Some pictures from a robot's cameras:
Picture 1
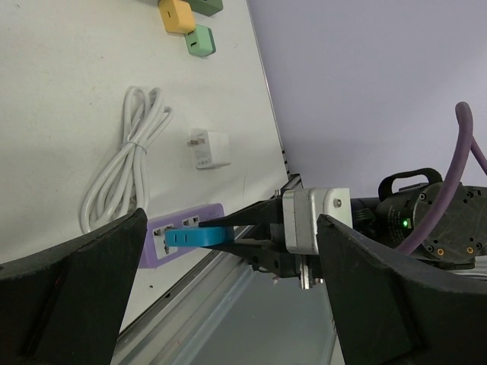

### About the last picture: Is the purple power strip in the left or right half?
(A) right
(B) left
B

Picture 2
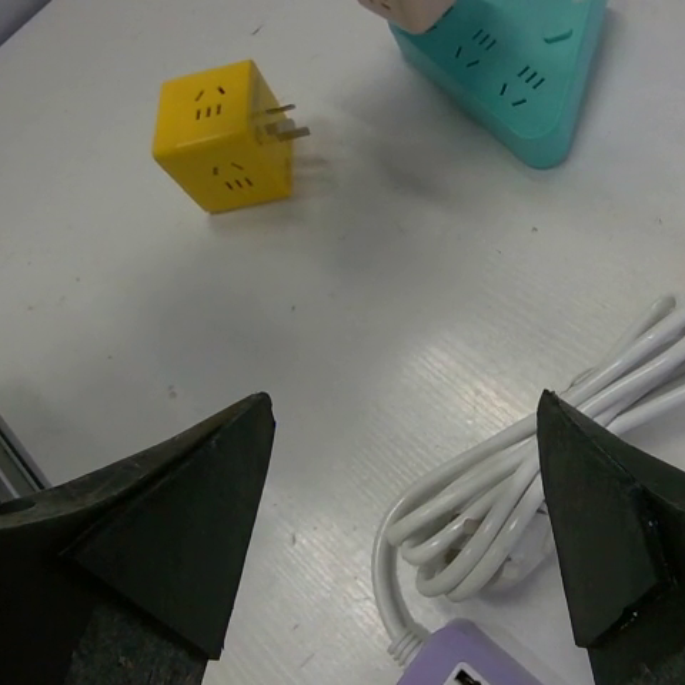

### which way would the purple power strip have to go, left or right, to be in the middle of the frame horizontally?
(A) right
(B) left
B

